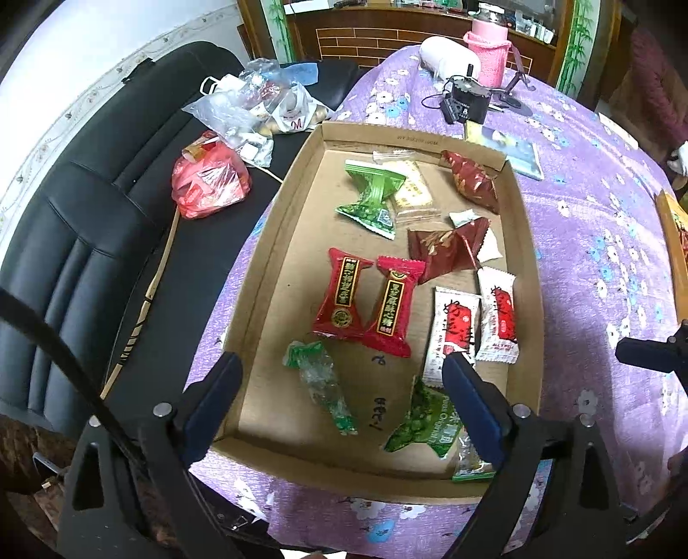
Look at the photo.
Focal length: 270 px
Operator: Depth reading at the snacks near (342, 299)? [centimeters]
Robot: 17.8 centimeters.
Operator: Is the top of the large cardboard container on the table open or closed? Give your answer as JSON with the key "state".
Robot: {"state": "open"}
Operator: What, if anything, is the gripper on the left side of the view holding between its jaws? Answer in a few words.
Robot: Nothing; it isn't holding anything.
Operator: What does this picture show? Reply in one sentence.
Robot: Black gripper jaws reach in over an open cardboard box of wrapped snacks on a table with a purple floral cloth, beside a black leather-look sofa with plastic bags on it.
